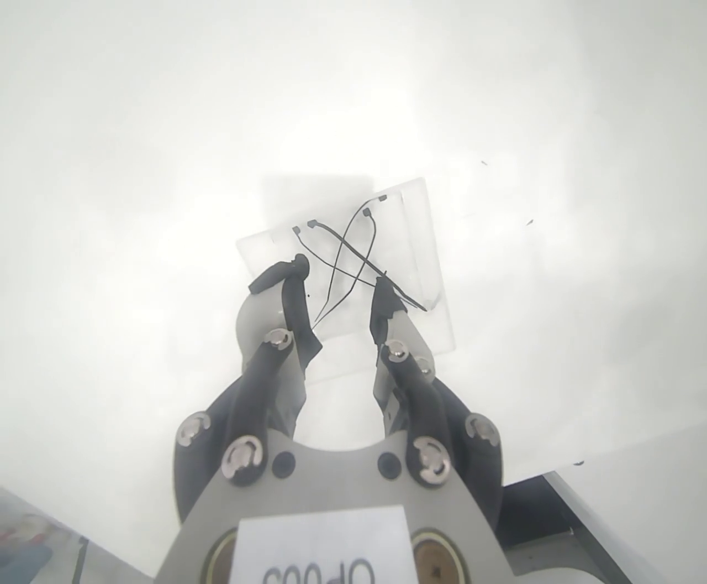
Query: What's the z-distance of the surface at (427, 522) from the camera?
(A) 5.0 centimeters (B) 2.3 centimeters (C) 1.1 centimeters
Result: (A) 5.0 centimeters
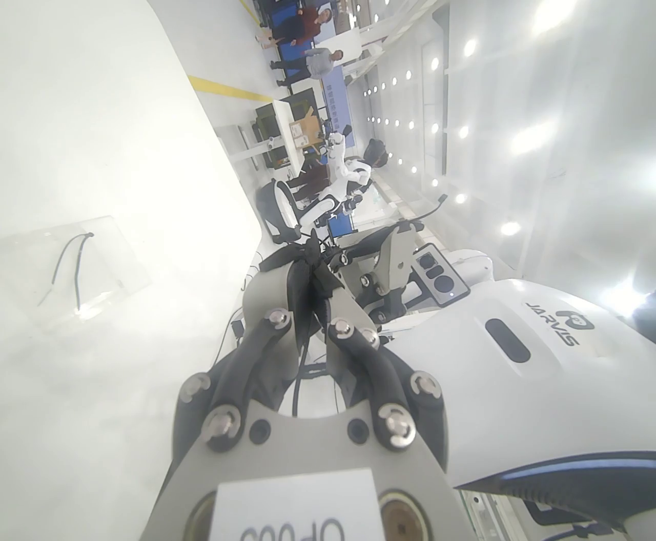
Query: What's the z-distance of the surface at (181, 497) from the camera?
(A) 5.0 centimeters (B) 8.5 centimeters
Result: (A) 5.0 centimeters
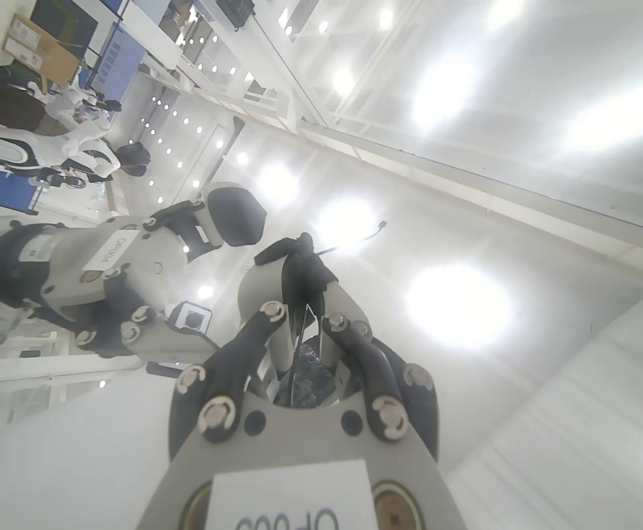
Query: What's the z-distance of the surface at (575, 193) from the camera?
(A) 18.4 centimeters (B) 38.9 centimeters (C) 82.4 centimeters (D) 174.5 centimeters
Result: (D) 174.5 centimeters
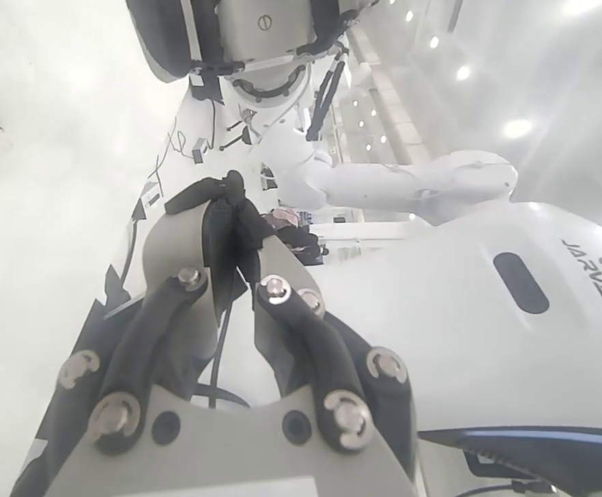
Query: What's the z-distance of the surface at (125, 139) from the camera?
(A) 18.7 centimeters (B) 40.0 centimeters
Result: (B) 40.0 centimeters
